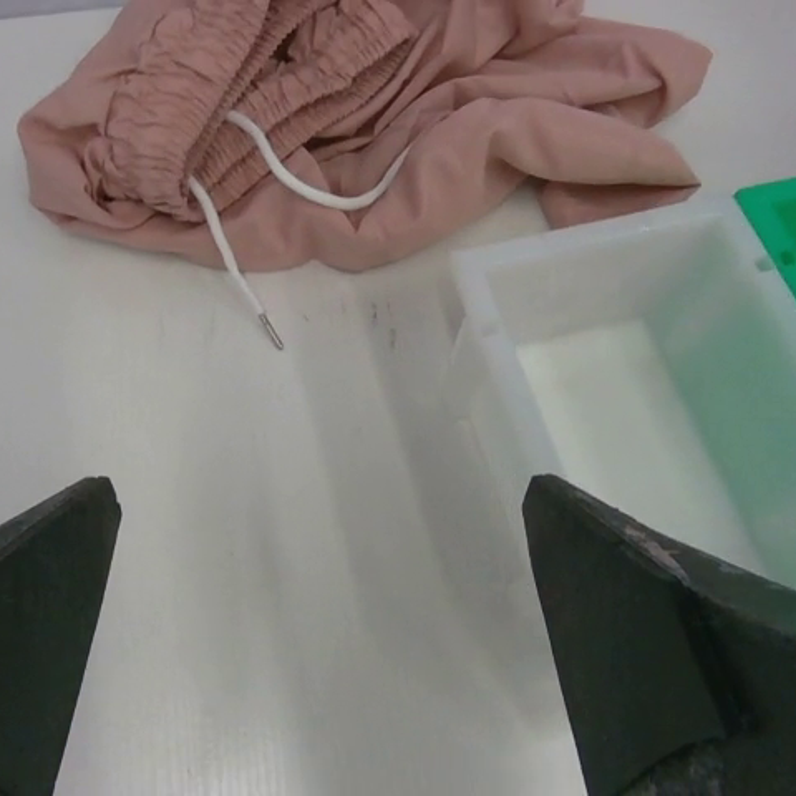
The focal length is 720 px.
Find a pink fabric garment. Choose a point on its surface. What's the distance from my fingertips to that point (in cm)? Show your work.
Where the fingertips would meet: pixel (318, 490), depth ≈ 14.9 cm
Pink fabric garment: pixel (519, 90), depth ≈ 35.2 cm
Forward = object depth - fingertip depth = 35.2 - 14.9 = 20.3 cm
Right of the fingertips ≈ 9.7 cm
Down from the fingertips ≈ -17.2 cm
Total distance = √(forward² + right² + down²) = √(20.3² + 9.7² + (-17.2)²) = 28.3 cm
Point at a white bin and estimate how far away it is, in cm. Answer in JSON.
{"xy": [645, 382], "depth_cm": 33.5}
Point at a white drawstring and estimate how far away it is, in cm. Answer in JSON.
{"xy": [344, 203], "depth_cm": 32.1}
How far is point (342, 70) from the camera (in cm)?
34.6
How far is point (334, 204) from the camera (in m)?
0.319
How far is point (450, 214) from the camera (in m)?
0.327
